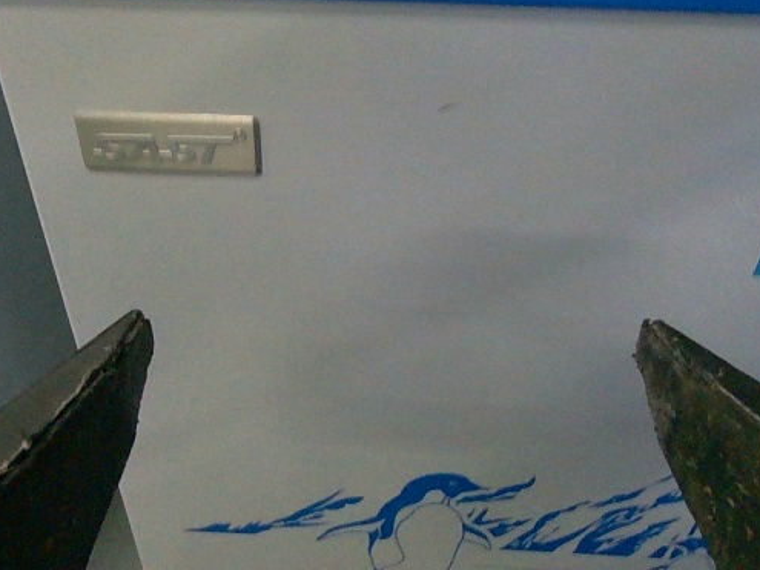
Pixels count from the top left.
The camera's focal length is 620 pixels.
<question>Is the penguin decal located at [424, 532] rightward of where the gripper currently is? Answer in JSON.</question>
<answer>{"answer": true}</answer>
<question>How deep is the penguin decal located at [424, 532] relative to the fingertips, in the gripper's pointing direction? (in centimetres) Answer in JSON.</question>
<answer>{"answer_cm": 14.0}</answer>
